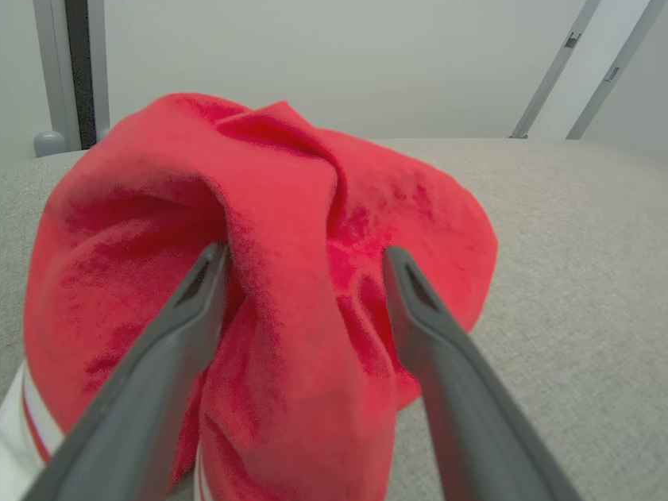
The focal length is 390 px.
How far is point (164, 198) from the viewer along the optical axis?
0.120 metres

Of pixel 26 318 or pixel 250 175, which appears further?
pixel 26 318

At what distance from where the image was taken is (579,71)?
1.038m

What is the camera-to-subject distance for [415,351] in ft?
0.266

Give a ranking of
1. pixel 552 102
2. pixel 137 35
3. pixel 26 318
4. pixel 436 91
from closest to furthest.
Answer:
1. pixel 26 318
2. pixel 137 35
3. pixel 436 91
4. pixel 552 102

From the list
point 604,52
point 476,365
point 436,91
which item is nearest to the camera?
point 476,365

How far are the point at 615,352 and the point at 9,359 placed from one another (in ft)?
1.035

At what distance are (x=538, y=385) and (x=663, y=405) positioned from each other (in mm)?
75

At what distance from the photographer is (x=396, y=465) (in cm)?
15.6

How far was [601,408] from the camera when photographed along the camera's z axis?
0.664 ft

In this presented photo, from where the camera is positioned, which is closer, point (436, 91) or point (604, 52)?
point (436, 91)

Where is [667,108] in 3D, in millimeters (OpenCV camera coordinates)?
(760, -324, 891)

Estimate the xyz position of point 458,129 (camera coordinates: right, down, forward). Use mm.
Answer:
(310, -305, 983)

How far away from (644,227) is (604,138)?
31.34 inches

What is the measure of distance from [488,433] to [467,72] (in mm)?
949

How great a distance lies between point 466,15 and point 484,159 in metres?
0.480

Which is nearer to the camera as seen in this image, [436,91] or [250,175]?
[250,175]

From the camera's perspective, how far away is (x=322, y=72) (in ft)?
2.182

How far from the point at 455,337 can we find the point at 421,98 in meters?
0.857

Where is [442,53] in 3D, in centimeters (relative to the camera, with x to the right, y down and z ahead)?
(21.8, -40.0, 78.6)

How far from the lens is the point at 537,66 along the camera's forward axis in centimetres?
99.4

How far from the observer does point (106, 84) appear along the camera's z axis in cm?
49.7

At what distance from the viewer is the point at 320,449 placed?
0.329ft
